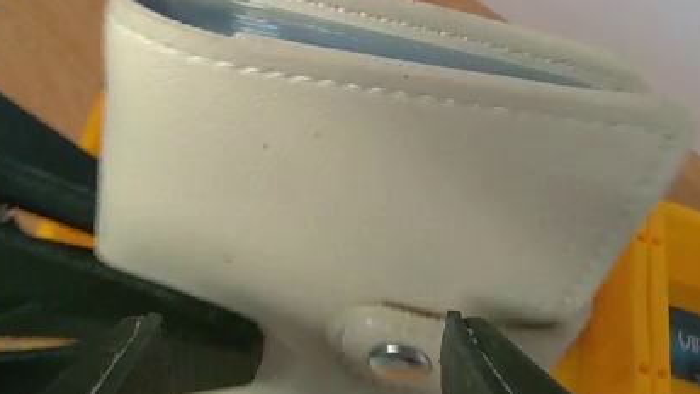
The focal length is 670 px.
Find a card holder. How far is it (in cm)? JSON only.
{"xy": [347, 163], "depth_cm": 9.1}
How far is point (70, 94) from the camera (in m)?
0.552
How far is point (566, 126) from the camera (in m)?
0.084
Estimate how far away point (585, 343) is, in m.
0.452
